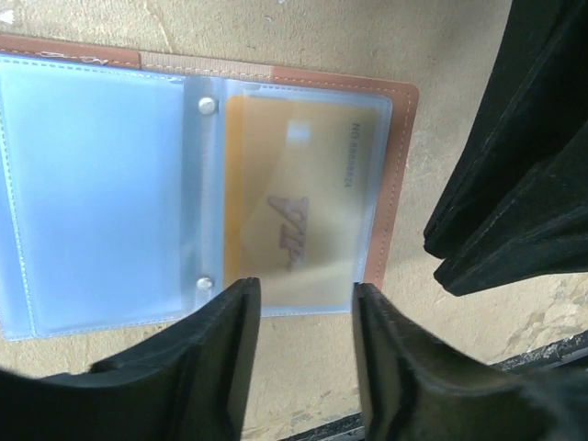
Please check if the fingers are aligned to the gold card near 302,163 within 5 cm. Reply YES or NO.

YES

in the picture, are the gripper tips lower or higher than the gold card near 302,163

lower

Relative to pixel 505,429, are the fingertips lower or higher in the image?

higher

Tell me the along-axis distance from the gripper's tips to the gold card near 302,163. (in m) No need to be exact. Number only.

0.04

